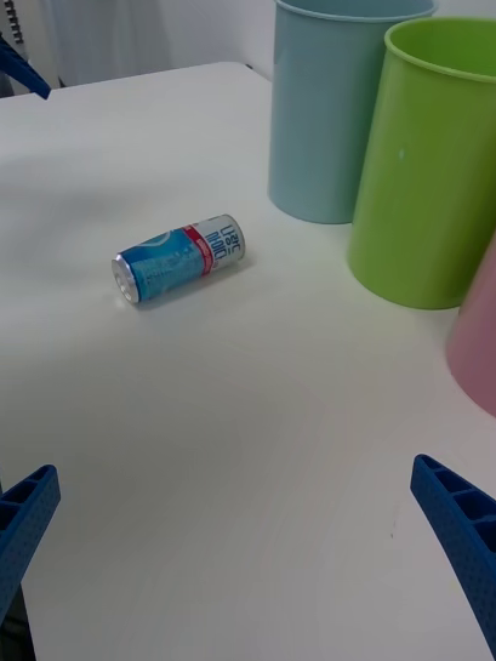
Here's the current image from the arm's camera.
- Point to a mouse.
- I don't see the mouse anywhere in the frame.
- Point to the light blue plastic bin, then give the depth in millimetres.
- <332, 98>, 479mm
- Where in the image do you see the white table, and how far from the camera (in millimetres)?
- <250, 457>, 364mm
- What's the depth to the small blue-and-white drink can? [millimetres]
- ~465mm
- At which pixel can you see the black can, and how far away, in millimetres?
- I can't see the black can here.
